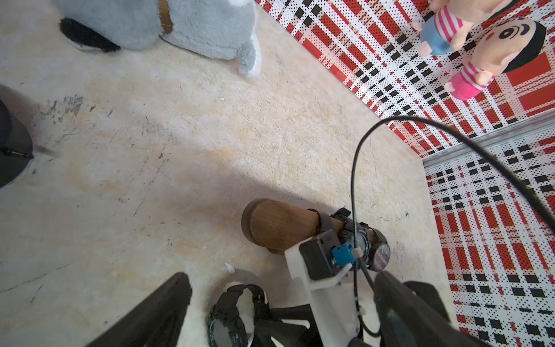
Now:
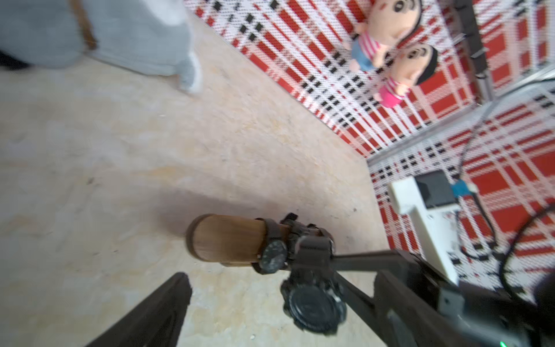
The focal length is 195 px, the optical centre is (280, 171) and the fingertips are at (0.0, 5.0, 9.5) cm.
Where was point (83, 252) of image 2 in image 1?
[153, 219]
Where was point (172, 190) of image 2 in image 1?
[227, 171]
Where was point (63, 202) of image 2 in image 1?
[140, 173]
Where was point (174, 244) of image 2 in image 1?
[228, 224]
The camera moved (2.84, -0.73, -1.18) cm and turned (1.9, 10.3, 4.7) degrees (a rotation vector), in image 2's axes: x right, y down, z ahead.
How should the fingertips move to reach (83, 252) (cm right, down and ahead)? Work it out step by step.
Match in image 1: (153, 219)
Lens distortion: small
Corrected for the turn = (153, 219) rotated by (-1.9, -10.3, -4.7) degrees = (100, 247)
Shift in x = 100 - 83 = 17 px
Pixels from centre = 100 - 280 = -180 px
Depth = (focal length × move right - pixels from centre × move ahead) / shift = (195 × 2.84 - (-180) × (-1.18)) / 17 = (553.8 - 212.4) / 17 = 341.4 / 17 = 20.1 cm
Right of the camera ≈ -20.4 cm
Down from the camera ≈ 7.8 cm
Offset = (right, down, depth) - fingertips = (-20.4, 7.8, 20.1) - (0.0, 5.0, 9.5) = (-20.4, 2.8, 10.6) cm
Would closing now pinch that exact spot? no
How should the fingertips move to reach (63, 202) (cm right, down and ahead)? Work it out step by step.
Match in image 1: (140, 173)
Lens distortion: small
Corrected for the turn = (140, 173) rotated by (-1.9, -10.3, -4.7) degrees = (79, 195)
Shift in x = 79 - 63 = 16 px
Pixels from centre = 79 - 280 = -201 px
Depth = (focal length × move right - pixels from centre × move ahead) / shift = (195 × 2.84 - (-201) × (-1.18)) / 16 = (553.8 - 237.18) / 16 = 316.62 / 16 = 19.8 cm
Right of the camera ≈ -22.1 cm
Down from the camera ≈ 3.0 cm
Offset = (right, down, depth) - fingertips = (-22.1, 3.0, 19.8) - (0.0, 5.0, 9.5) = (-22.1, -2.0, 10.3) cm
Would closing now pinch that exact spot? no
